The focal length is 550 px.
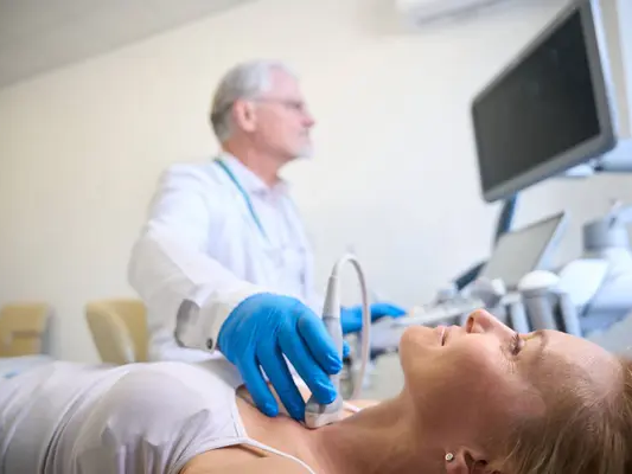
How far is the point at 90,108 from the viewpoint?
2.01m

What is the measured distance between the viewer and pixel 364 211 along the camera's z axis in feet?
5.90

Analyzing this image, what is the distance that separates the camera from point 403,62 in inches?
70.9

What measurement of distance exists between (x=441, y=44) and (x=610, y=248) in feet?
3.25

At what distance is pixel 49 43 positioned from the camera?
180 centimetres

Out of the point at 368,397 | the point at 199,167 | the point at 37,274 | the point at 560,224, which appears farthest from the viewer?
the point at 37,274

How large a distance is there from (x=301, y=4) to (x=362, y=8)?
214 mm

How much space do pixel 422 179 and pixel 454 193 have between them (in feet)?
0.37

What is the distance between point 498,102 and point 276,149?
561mm

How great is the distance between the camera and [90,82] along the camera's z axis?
1.97 meters

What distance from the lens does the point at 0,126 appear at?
6.38 feet

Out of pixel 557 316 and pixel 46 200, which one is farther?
pixel 46 200

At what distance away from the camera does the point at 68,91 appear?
6.53ft

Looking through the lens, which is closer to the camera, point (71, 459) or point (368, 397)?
point (71, 459)

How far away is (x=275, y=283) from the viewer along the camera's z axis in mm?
1299

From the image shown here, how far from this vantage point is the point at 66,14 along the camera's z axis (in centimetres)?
167

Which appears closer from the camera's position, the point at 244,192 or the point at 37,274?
the point at 244,192

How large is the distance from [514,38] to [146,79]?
4.13 feet

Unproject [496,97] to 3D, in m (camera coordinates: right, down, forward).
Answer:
(0.41, -0.32, 1.25)

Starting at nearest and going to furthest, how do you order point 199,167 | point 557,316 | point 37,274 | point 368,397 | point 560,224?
point 557,316 → point 560,224 → point 199,167 → point 368,397 → point 37,274

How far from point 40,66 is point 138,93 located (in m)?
0.33

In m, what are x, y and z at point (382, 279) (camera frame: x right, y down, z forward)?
(0.21, 0.13, 1.74)

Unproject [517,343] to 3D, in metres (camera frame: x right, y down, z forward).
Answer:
(0.23, 0.12, 0.62)
